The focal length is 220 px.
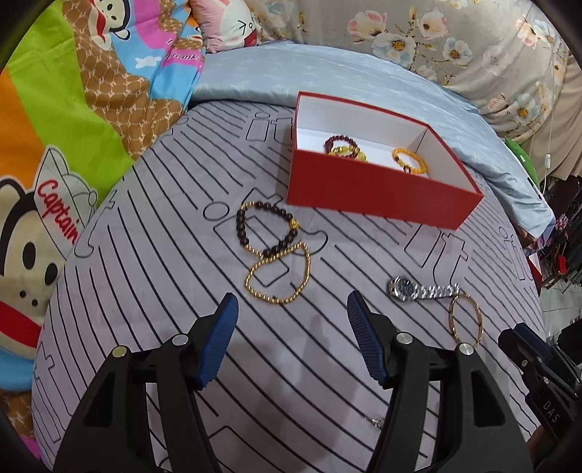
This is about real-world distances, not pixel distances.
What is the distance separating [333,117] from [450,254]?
257 mm

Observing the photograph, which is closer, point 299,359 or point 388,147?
point 299,359

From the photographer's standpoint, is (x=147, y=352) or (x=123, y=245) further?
(x=123, y=245)

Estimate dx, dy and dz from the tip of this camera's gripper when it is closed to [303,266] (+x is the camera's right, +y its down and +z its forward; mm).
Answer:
(11, -10, 57)

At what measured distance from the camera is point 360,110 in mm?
295

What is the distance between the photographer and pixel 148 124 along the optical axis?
0.313m

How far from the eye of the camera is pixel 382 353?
7.0cm

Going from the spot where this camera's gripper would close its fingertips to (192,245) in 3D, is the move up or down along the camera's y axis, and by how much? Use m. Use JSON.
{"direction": "up", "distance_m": 0.027}

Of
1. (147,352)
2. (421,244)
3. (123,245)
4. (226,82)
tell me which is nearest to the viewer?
(147,352)

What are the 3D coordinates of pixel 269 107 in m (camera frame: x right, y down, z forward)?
(-0.040, -0.237, 0.364)

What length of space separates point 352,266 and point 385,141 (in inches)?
10.04

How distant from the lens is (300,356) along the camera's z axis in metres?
0.144

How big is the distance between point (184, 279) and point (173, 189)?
0.367 feet

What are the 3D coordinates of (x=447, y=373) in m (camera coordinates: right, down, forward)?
(0.059, 0.052, 0.057)

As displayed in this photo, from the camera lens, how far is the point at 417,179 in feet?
0.597

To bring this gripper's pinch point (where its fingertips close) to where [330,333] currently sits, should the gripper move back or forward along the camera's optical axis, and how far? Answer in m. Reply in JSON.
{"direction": "forward", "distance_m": 0.026}

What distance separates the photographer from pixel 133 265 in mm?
163

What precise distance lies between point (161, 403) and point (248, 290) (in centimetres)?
12.6

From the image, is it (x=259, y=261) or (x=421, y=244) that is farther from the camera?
(x=421, y=244)

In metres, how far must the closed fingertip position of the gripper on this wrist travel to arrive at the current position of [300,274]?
0.053

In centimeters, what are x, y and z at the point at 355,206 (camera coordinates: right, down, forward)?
(6.6, -3.1, 22.1)

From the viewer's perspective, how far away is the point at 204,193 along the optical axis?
22.2 centimetres

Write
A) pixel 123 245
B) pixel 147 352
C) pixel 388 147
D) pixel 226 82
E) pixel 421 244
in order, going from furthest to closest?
pixel 226 82, pixel 388 147, pixel 421 244, pixel 123 245, pixel 147 352

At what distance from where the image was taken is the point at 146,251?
0.566 feet

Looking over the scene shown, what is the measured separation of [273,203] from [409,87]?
0.842 m

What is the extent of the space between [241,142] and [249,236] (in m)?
0.159

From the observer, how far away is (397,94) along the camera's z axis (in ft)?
1.620
